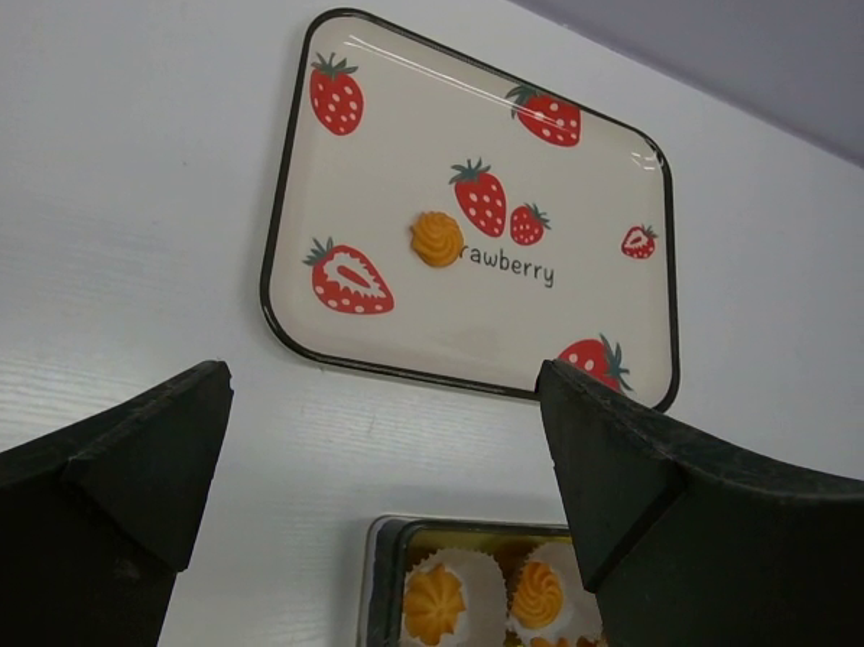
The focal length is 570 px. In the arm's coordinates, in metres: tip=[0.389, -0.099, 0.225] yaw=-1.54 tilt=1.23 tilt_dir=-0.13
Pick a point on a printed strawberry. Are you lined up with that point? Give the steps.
Printed strawberry: pixel (348, 285)
Going straight down, the gripper lands at: (247, 433)
Offset right in the picture ≈ 0.057 m
Offset up in the picture ≈ 0.098 m
Picture right, in the arm's axes = (cos(yaw), sin(yaw)) = (cos(-1.54), sin(-1.54)) = (0.031, -1.000)
Picture up, in the arm's axes = (-sin(yaw), cos(yaw)) = (1.000, 0.031)
Move = offset right × picture right + offset up × picture up = 0.057 × (0.031, -1.000) + 0.098 × (1.000, 0.031) = (0.100, -0.054) m
New position = tip + move = (0.389, -0.099) + (0.100, -0.054) = (0.489, -0.153) m
Distance to move = √(0.100² + (-0.054)²) = 0.114 m
Lined up (within 0.02 m)? 0.114 ≥ 0.02, so no
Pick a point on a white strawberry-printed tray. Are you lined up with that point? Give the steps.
White strawberry-printed tray: pixel (406, 127)
Going straight down, the gripper lands at: (247, 433)
Offset right in the picture ≈ 0.097 m
Offset up in the picture ≈ 0.227 m
Picture right, in the arm's axes = (cos(yaw), sin(yaw)) = (cos(-1.54), sin(-1.54)) = (0.031, -1.000)
Picture up, in the arm's axes = (-sin(yaw), cos(yaw)) = (1.000, 0.031)
Move = offset right × picture right + offset up × picture up = 0.097 × (0.031, -1.000) + 0.227 × (1.000, 0.031) = (0.230, -0.090) m
New position = tip + move = (0.389, -0.099) + (0.230, -0.090) = (0.619, -0.189) m
Distance to move = √(0.230² + (-0.090)²) = 0.247 m
Lined up (within 0.02 m)? 0.247 ≥ 0.02, so no
